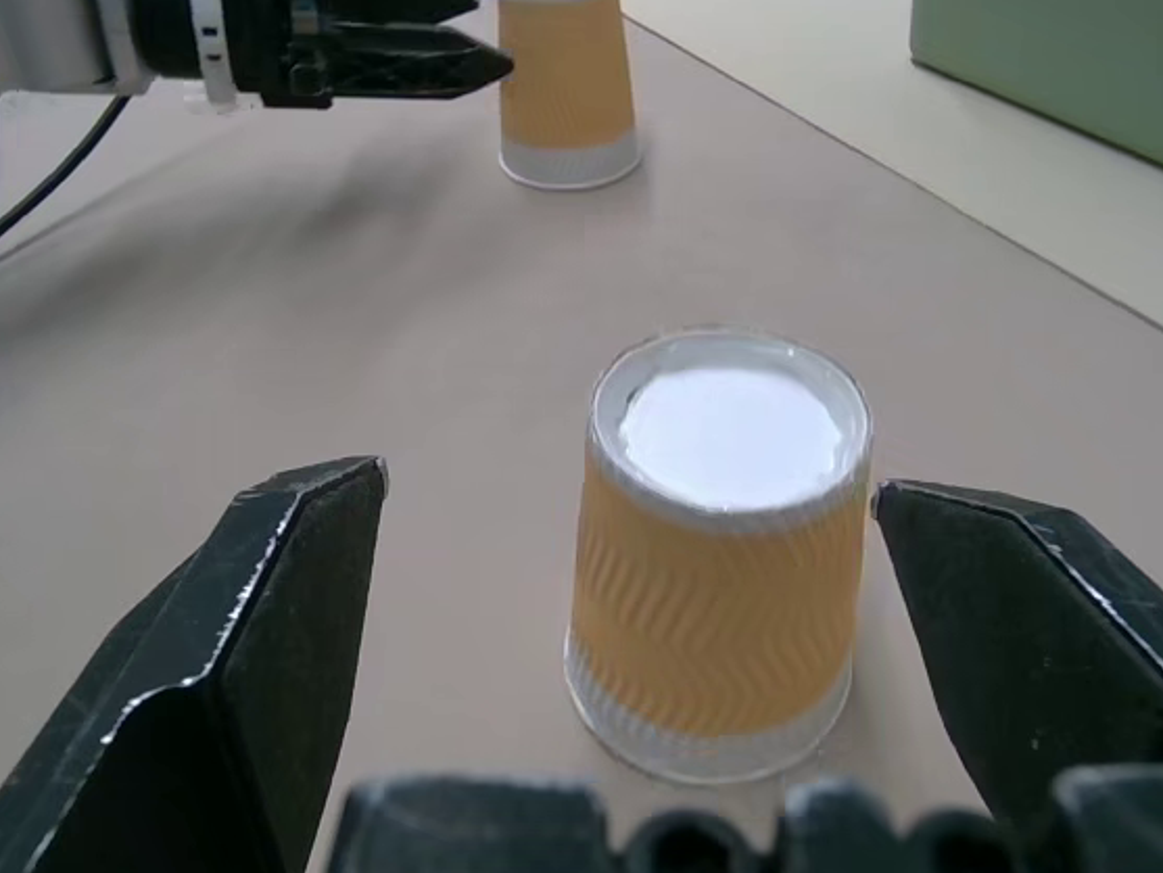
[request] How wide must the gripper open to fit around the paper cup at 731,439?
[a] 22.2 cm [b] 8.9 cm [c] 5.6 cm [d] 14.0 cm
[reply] c
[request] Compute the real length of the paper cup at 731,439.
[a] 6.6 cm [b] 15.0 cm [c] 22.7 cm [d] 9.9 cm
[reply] d
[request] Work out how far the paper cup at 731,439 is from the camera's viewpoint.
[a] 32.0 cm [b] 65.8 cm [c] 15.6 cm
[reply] c
